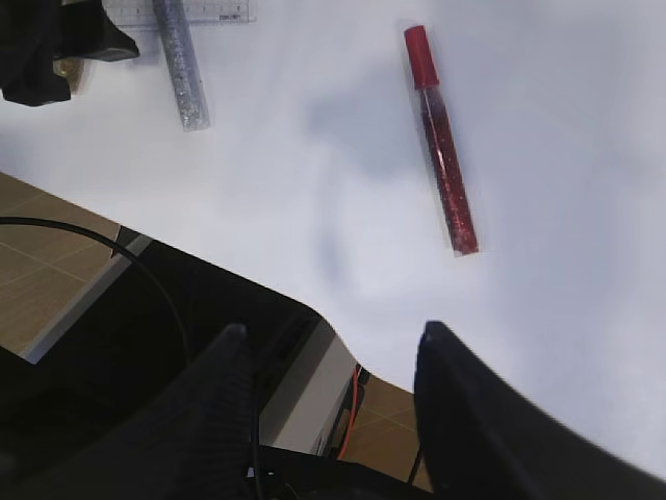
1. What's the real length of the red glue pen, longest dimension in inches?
5.1 in
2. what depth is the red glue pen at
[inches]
11.3 in
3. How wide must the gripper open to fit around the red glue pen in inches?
0.6 in
